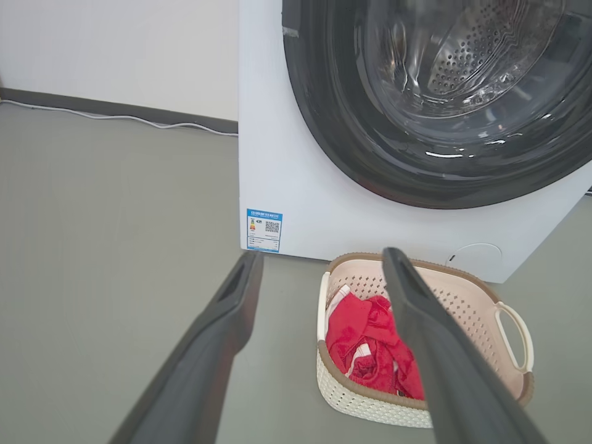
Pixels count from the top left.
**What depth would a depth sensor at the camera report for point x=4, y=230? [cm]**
55.6 cm

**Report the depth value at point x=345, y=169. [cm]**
45.0 cm

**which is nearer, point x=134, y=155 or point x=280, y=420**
point x=280, y=420

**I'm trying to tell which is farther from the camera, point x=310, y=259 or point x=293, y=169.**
point x=310, y=259

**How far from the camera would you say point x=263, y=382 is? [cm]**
43.7 cm

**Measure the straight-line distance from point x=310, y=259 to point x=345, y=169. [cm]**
24.9 cm

